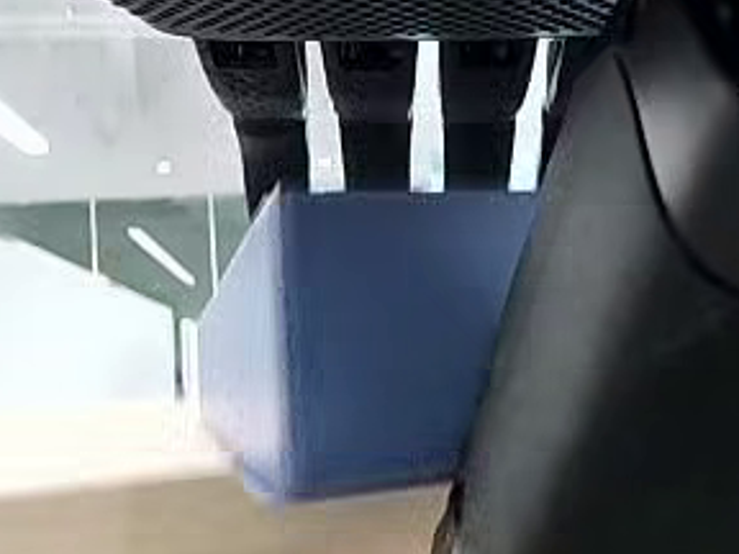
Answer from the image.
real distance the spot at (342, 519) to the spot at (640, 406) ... 45 mm
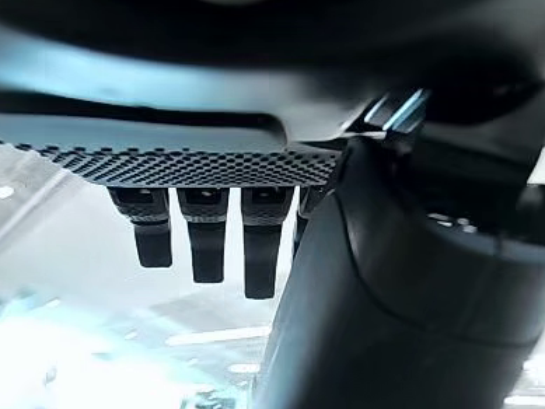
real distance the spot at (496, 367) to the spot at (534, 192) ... 25 mm
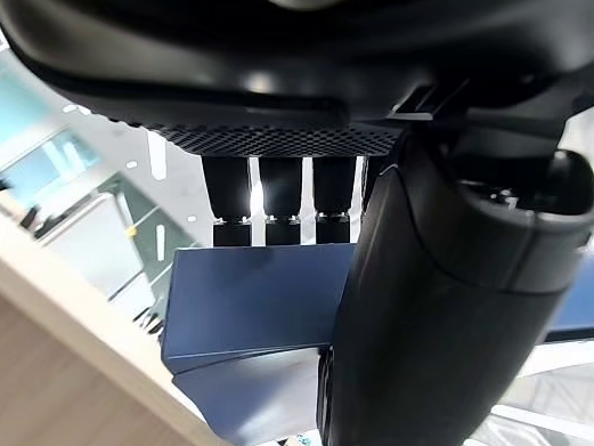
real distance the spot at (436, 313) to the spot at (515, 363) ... 20 mm
